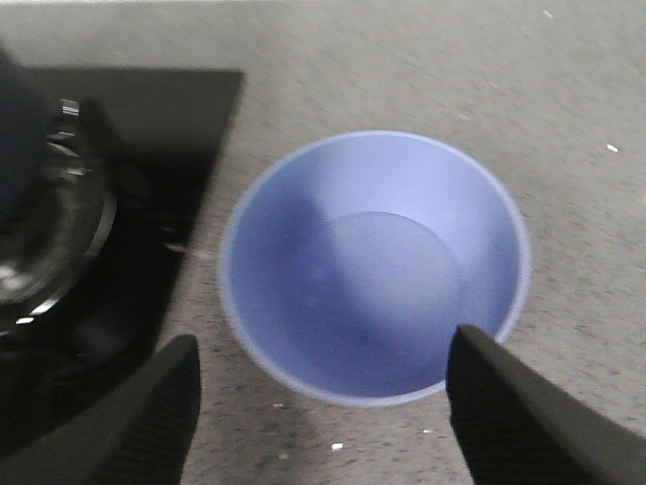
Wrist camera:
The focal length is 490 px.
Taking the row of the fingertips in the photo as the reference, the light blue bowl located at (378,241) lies above it.
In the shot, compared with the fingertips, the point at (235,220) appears higher.
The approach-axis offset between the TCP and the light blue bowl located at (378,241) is 0.193 meters.
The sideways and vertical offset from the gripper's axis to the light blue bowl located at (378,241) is 0.035 meters right and 0.045 meters down.
